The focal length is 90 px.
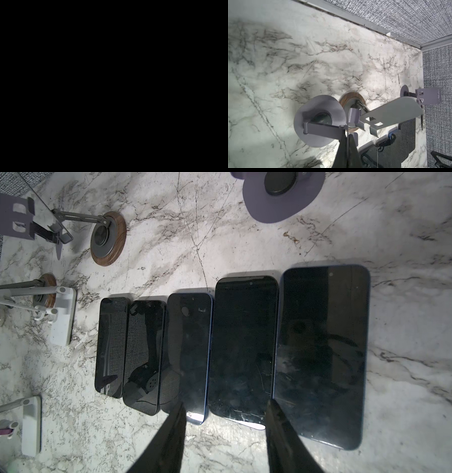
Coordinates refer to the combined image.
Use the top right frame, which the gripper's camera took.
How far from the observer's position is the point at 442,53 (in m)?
0.50

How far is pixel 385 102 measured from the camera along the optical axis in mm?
321

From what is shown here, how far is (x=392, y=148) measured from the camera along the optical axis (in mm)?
320

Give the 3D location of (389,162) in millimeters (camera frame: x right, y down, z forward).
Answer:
(172, 253, 310)

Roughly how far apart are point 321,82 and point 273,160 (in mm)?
145

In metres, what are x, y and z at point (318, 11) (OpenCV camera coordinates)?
(-0.045, -0.144, 0.207)

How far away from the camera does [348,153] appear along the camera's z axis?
68 millimetres

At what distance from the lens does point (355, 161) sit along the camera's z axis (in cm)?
6.0

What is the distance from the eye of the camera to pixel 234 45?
5.60 inches

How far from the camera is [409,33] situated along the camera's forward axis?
1.377ft

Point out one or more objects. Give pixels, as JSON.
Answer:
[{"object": "empty purple stand", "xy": [319, 131]}]

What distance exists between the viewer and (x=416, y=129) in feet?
1.47

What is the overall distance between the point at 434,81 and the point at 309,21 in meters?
0.72

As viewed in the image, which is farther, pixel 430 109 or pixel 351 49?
pixel 430 109

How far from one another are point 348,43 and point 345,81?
0.305 feet

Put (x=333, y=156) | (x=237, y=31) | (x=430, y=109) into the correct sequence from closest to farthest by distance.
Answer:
(x=237, y=31)
(x=333, y=156)
(x=430, y=109)

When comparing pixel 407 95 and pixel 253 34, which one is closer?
pixel 253 34

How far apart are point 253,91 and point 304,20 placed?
5.79 inches
